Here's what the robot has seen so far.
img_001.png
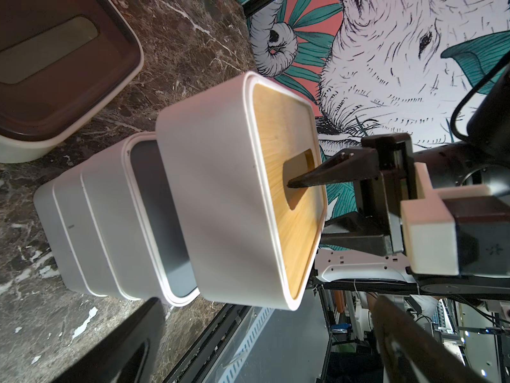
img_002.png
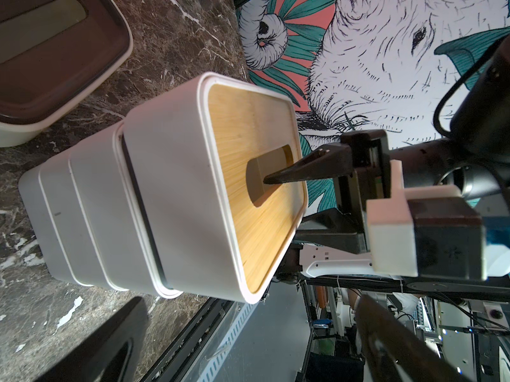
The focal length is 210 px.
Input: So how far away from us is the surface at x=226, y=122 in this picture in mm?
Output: 123
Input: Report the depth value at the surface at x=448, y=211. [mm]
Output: 95
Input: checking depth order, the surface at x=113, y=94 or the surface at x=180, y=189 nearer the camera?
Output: surface at x=180, y=189
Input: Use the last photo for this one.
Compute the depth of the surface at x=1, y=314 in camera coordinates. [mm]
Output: 194
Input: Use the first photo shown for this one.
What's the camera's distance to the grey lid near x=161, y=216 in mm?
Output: 154
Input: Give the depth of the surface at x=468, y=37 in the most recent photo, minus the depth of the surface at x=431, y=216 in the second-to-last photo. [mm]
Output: 430
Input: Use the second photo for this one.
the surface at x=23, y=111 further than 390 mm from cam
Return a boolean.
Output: false
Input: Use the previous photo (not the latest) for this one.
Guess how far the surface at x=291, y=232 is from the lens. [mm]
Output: 143
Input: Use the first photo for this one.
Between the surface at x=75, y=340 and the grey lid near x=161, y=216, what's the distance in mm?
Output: 212
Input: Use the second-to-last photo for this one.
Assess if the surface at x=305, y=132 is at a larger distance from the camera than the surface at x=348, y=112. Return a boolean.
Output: false
